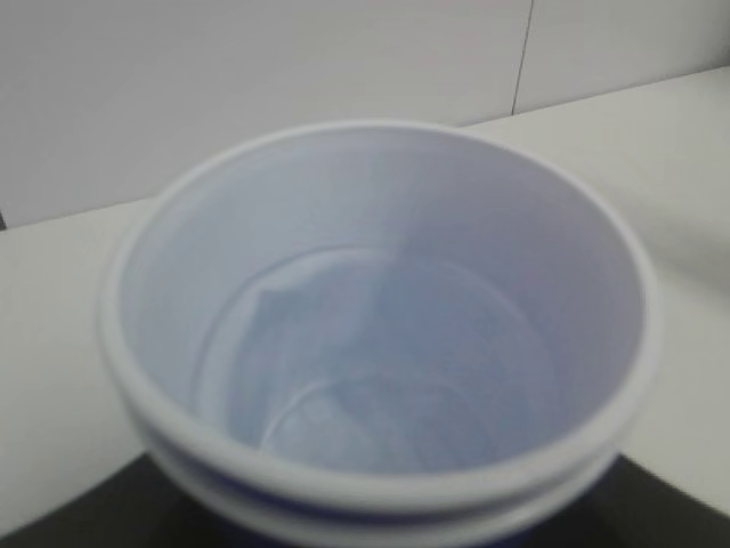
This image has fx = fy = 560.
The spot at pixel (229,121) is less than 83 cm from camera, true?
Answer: Yes.
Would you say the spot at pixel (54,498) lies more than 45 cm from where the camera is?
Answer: No.
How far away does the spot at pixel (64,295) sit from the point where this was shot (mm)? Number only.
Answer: 270
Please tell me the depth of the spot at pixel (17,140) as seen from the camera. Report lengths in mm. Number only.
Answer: 297
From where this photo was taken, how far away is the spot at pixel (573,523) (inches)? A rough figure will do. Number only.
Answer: 3
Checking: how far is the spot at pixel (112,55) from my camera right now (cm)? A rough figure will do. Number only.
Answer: 30
